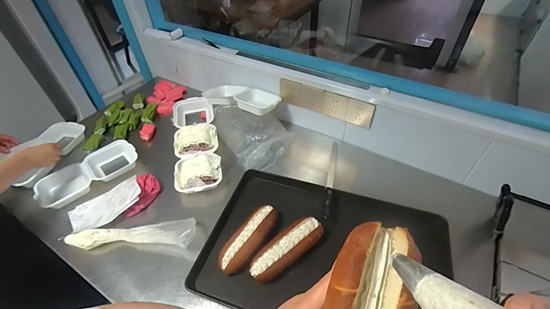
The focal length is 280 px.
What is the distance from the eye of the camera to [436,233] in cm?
75.7

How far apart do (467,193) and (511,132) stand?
21.6 centimetres

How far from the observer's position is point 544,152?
73.1 cm

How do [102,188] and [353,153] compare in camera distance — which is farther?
[353,153]

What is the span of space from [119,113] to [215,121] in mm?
352

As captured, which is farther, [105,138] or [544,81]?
[544,81]

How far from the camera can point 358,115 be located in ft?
2.98

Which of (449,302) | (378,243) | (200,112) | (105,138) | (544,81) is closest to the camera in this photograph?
(449,302)

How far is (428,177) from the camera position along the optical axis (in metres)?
0.93

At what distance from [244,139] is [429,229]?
0.60 m

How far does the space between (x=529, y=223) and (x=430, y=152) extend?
1.059 ft

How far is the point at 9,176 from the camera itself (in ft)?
1.94

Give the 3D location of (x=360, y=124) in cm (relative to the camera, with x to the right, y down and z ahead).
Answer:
(28.0, -9.9, 91.7)

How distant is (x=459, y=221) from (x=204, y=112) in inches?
37.62

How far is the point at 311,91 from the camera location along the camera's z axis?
3.177 ft

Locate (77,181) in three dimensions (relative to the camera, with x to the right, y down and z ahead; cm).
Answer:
(-60.3, 8.1, 85.8)

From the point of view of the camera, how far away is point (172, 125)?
3.411 feet

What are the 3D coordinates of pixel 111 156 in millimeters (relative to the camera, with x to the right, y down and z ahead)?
(-522, 6, 898)

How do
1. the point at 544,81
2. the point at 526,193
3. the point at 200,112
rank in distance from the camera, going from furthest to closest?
1. the point at 544,81
2. the point at 200,112
3. the point at 526,193

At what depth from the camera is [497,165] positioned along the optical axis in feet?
2.65

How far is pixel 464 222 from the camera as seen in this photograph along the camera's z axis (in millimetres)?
873

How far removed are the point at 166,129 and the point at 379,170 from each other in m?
0.78

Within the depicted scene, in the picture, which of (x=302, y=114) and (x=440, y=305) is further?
(x=302, y=114)
